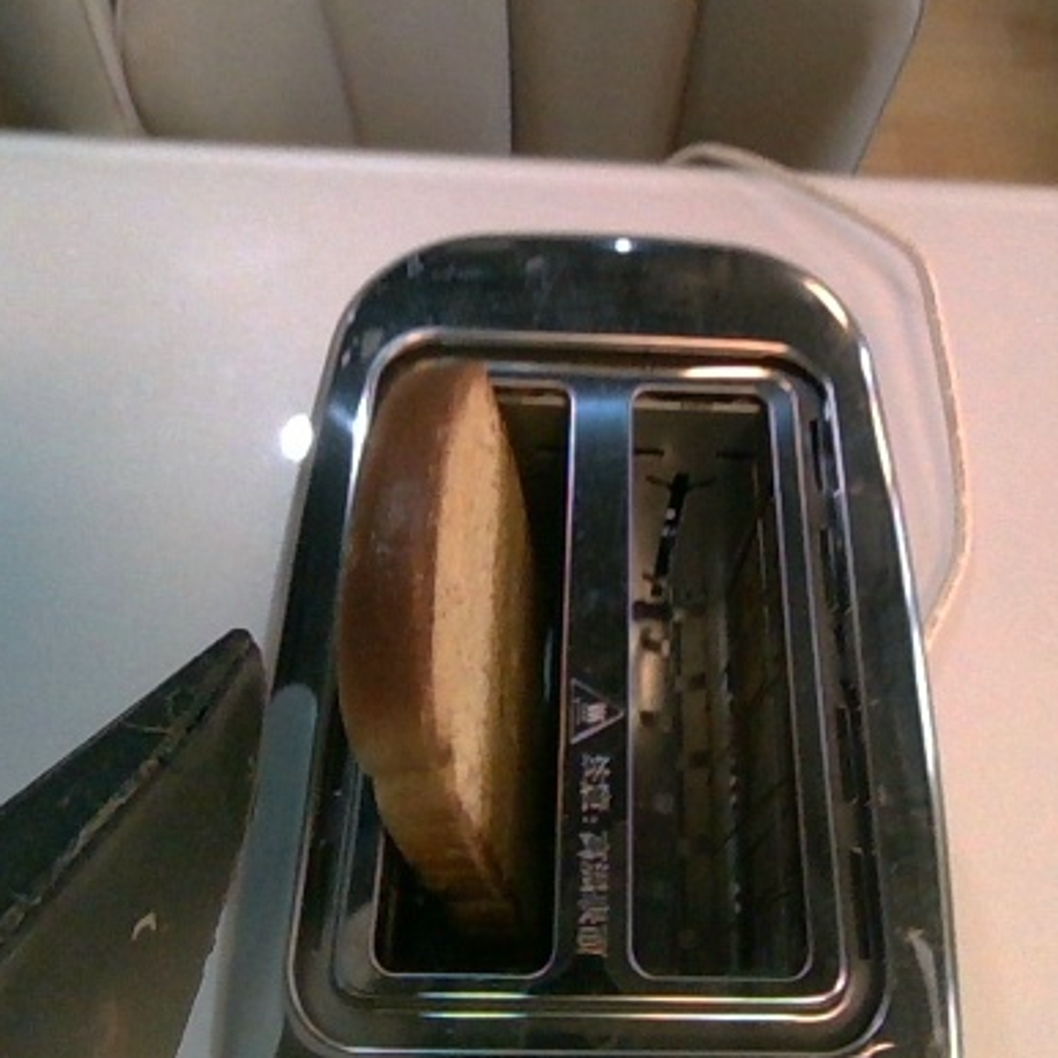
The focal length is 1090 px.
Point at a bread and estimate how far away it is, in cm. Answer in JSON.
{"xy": [444, 641], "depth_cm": 22.0}
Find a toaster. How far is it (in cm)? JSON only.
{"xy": [867, 671], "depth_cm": 25.8}
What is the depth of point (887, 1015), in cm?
21.9
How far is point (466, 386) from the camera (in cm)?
25.5
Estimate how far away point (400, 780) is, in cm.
21.5
